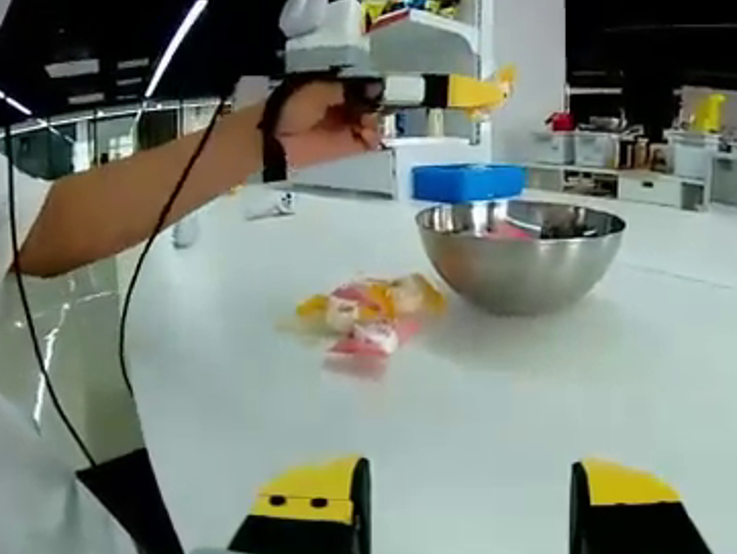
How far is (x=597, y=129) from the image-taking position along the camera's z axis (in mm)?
2417

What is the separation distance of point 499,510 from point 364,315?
223 millimetres

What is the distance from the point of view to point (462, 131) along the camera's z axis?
129.5cm

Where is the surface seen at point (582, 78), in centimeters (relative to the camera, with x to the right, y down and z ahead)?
(297.0, -290.2, 518.1)

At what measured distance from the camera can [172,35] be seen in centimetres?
452.2

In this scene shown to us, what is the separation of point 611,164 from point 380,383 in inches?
102.27

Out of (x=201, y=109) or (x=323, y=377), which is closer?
(x=323, y=377)

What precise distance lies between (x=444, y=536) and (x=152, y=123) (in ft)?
23.470

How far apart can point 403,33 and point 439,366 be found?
45.35 inches

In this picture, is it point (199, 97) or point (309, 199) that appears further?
point (199, 97)

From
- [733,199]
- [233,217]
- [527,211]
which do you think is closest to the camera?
[527,211]

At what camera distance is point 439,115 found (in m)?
1.298

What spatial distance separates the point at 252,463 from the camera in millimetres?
226

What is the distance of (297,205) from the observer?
117.4 centimetres

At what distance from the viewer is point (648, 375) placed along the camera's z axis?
0.848 ft

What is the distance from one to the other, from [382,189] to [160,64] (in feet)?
19.028

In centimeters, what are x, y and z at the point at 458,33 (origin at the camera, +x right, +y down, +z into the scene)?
(23.7, -73.5, 113.5)

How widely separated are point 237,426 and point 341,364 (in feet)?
0.332

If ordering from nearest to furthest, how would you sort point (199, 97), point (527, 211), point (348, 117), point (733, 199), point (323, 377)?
point (323, 377), point (348, 117), point (527, 211), point (733, 199), point (199, 97)

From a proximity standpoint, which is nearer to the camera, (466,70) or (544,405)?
(544,405)

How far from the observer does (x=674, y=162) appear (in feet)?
6.147

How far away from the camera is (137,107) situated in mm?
5741

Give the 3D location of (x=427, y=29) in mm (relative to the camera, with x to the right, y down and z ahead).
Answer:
(137, -716, 1100)
